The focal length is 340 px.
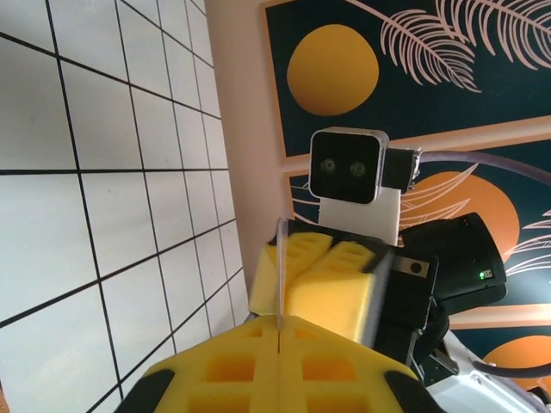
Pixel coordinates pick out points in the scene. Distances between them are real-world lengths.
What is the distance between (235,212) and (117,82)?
1.324 feet

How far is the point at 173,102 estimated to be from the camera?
0.49m

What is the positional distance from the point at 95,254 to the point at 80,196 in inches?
2.11

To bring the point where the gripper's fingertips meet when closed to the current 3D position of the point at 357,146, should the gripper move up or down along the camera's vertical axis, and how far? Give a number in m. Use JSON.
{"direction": "up", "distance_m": 0.069}

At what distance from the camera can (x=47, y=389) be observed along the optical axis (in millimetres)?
246

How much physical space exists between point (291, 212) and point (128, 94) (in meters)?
0.41

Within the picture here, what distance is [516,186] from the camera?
0.64 meters

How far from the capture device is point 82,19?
0.33 m

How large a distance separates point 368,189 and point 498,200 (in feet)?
1.92

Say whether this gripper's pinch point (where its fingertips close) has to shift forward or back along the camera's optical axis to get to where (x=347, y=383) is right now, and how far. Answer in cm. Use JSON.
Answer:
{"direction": "back", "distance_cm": 3.3}

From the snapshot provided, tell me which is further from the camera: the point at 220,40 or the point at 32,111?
the point at 220,40

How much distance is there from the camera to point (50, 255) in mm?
261

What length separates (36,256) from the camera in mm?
249

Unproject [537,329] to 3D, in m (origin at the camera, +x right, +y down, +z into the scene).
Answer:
(0.533, 0.245, 0.681)

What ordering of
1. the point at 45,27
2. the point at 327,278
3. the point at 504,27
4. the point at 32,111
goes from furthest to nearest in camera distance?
the point at 504,27 > the point at 45,27 > the point at 32,111 > the point at 327,278

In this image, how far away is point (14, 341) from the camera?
0.23 metres

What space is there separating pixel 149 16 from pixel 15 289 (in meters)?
0.38

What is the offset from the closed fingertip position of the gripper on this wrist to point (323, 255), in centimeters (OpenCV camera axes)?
(2.2, -1.2, 6.9)

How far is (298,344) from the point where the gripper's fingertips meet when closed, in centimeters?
2.0

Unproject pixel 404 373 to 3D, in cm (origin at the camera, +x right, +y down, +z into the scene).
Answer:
(2.4, 3.1, 6.3)

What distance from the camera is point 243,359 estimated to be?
71 millimetres

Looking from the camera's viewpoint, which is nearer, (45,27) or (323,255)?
(323,255)

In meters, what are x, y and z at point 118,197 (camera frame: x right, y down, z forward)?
(-0.159, -0.011, 0.347)

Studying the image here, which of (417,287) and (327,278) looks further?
(417,287)

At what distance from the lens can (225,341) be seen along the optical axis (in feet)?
0.25

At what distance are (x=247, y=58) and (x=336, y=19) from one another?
192 mm

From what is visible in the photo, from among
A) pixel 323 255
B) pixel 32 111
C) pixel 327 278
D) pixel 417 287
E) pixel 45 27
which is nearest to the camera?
pixel 327 278
